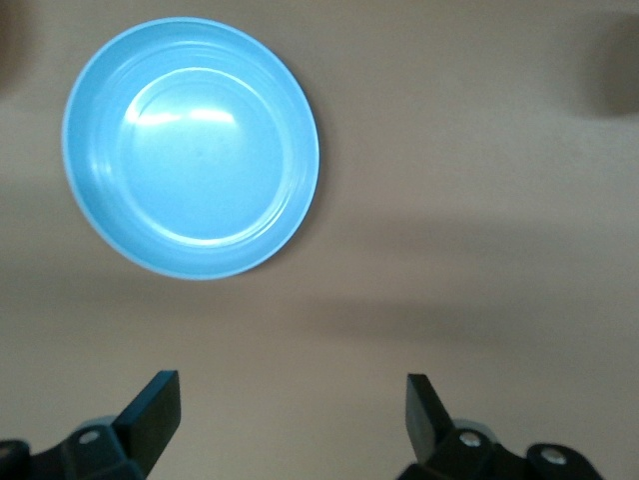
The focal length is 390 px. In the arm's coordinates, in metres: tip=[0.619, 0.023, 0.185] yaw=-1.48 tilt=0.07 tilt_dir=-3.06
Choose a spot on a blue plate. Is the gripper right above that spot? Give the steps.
Blue plate: at (192, 152)
Where the gripper would land: (307, 269)
Offset right in the image: about -0.093 m
Offset up in the image: about 0.103 m
Image right, in the arm's axes = (cos(yaw), sin(yaw)) = (cos(-1.48), sin(-1.48)) = (0.091, -0.996)
Image up, in the arm's axes = (-sin(yaw), cos(yaw)) = (0.996, 0.091)
Move = offset right * image right + offset up * image up = -0.093 * (0.091, -0.996) + 0.103 * (0.996, 0.091) = (0.094, 0.102) m
Goal = tip + move = (0.619, 0.023) + (0.094, 0.102) = (0.713, 0.125) m
Distance to move = sqrt(0.094^2 + 0.102^2) = 0.139 m
Lined up (within 0.02 m)? 0.139 >= 0.02, so no
